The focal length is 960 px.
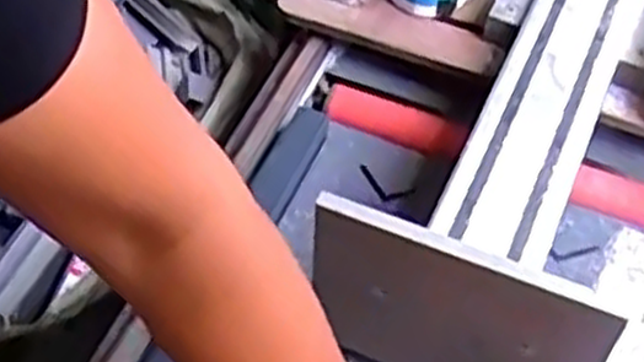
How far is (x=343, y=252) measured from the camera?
1.869 feet

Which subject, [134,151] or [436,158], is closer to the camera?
[134,151]

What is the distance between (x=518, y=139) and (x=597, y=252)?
0.119 metres

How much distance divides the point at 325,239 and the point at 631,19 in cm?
39.7

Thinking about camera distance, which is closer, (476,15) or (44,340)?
(476,15)

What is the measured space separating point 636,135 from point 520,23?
13.2 cm

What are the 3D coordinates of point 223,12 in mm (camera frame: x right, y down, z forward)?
(-98, -167, 955)

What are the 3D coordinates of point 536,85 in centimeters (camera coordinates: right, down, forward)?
(16.6, -7.4, 73.8)

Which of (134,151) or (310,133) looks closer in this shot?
(134,151)

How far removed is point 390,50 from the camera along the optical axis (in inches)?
32.28

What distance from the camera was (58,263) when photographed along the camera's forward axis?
0.787m

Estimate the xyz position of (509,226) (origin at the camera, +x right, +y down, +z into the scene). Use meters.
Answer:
(0.125, 0.030, 0.637)

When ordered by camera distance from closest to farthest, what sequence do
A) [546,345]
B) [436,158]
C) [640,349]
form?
[546,345] → [640,349] → [436,158]

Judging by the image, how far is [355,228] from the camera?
547 mm

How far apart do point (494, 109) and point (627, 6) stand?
0.671 feet

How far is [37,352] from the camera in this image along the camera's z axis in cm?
96.2

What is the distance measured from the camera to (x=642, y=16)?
0.811 meters

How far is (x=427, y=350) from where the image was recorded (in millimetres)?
615

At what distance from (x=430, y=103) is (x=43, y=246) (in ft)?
1.123

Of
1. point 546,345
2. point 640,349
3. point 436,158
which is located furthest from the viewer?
point 436,158

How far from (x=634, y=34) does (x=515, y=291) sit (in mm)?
351

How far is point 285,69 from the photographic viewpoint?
832 mm

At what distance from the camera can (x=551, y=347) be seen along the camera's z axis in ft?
1.826
